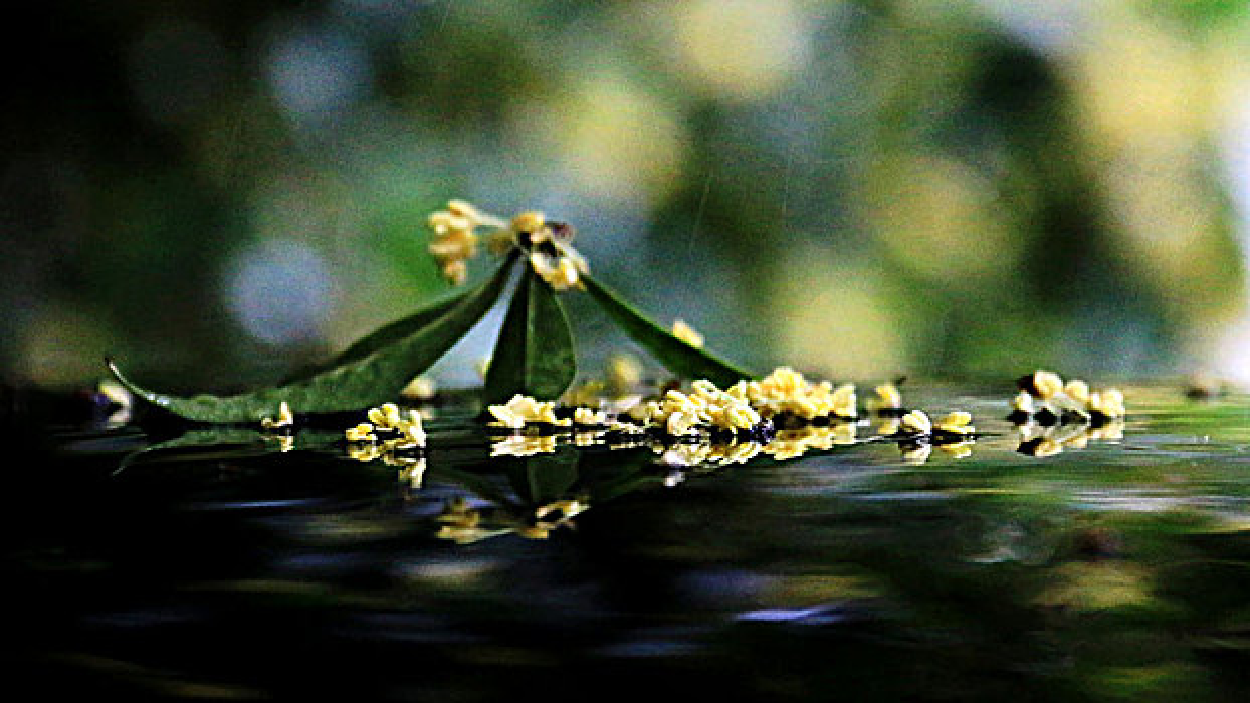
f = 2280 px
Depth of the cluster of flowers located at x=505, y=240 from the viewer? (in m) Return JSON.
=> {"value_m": 0.358}
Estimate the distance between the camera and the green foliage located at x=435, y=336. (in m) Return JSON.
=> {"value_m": 0.360}
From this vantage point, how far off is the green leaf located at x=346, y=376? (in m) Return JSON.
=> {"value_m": 0.361}
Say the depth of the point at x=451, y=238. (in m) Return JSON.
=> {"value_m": 0.361}
